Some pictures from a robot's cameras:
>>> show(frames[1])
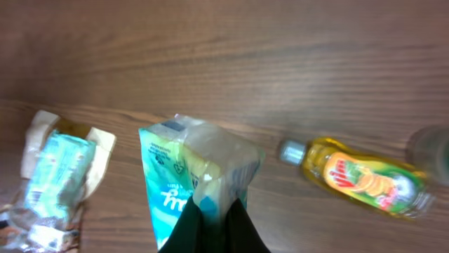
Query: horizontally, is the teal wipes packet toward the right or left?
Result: left
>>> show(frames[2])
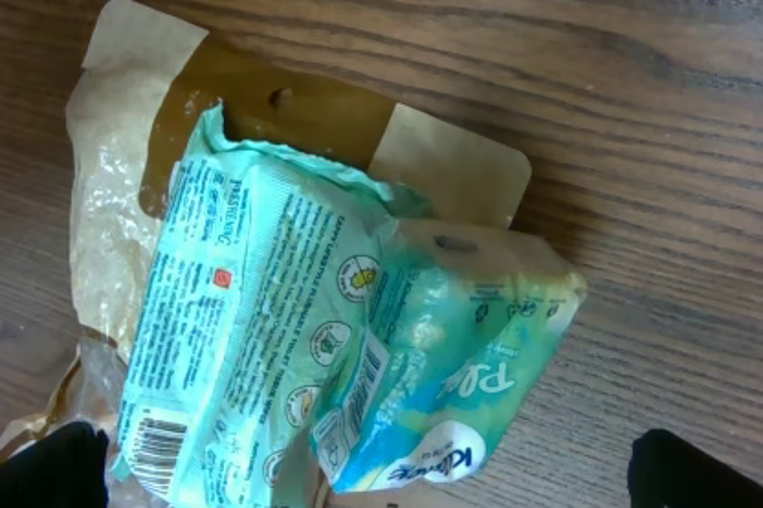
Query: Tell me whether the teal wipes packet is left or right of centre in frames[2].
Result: left
